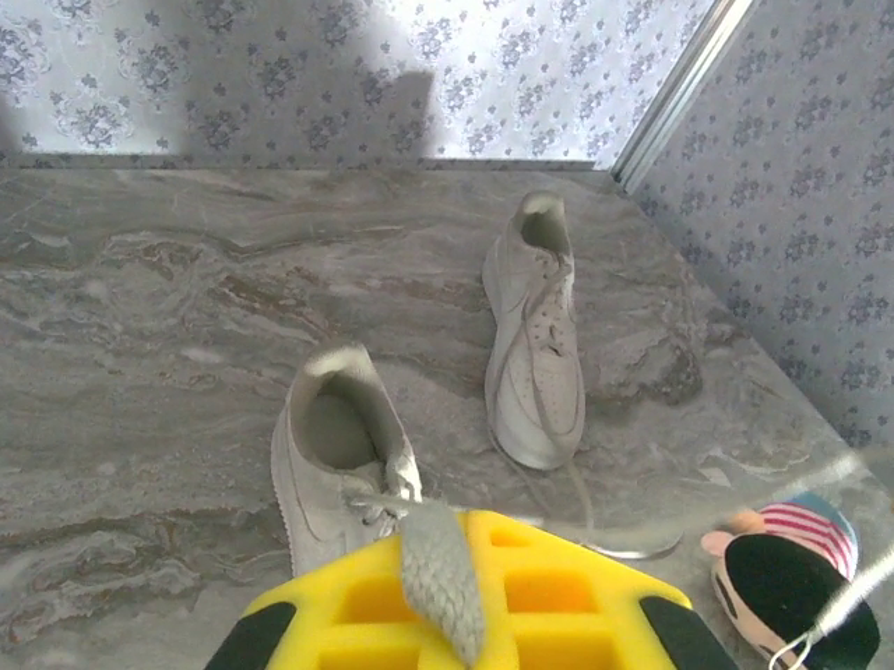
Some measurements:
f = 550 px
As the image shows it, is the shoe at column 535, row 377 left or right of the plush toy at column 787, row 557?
Left
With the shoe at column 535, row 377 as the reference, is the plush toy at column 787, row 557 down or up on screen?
Down
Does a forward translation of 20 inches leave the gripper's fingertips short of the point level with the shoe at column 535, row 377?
No
